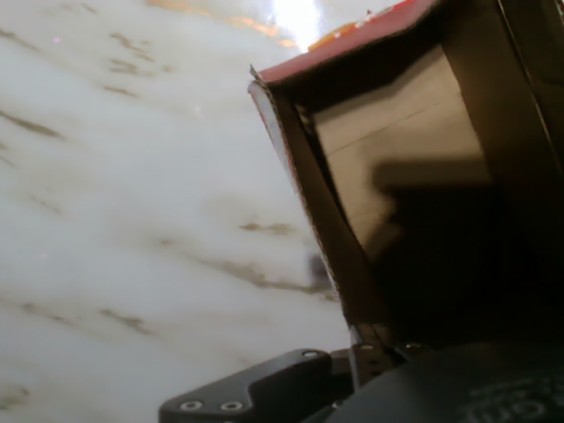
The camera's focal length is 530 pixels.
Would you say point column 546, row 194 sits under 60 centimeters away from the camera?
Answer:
Yes
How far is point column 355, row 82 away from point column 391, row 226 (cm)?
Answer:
~11.3 centimeters
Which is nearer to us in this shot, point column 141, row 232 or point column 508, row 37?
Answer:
Point column 508, row 37 is in front.
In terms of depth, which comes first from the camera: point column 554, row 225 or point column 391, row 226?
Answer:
I'd say point column 554, row 225.
